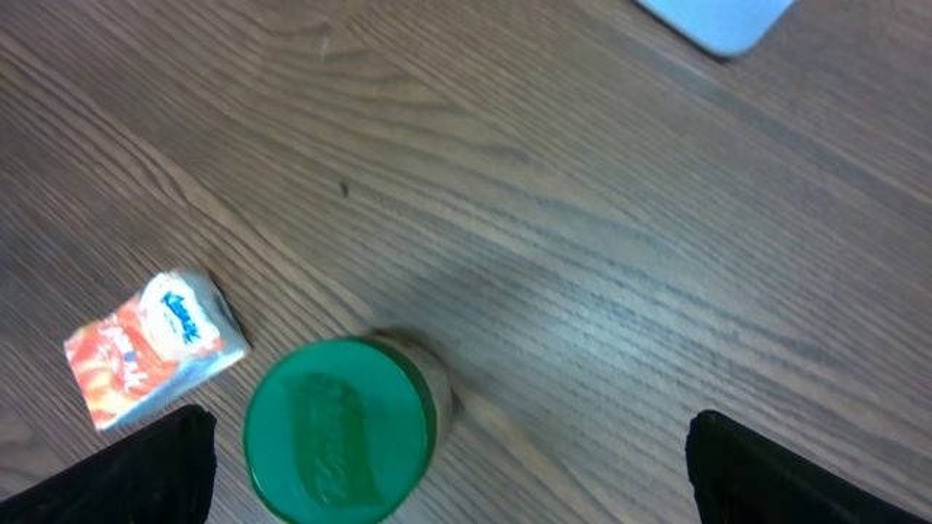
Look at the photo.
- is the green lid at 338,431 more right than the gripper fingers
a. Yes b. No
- b
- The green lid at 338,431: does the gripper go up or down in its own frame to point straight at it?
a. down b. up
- a
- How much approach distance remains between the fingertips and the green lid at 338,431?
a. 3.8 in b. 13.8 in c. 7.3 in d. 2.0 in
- d
